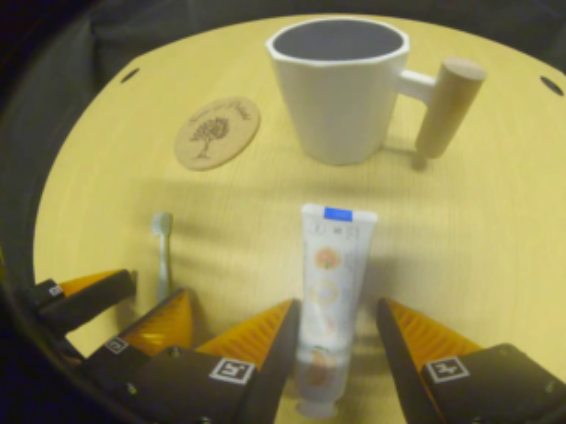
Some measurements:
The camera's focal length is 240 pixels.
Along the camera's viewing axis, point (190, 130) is 9 in out.
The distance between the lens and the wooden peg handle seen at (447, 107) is 3 in.
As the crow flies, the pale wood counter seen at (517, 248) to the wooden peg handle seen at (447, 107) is 5 in.
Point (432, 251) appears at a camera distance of 5 in.
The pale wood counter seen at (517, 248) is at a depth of 4 in.
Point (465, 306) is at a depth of 5 in.
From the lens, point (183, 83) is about 11 in away.
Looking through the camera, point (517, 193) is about 5 in away.
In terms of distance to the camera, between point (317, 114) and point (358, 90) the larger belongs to point (317, 114).
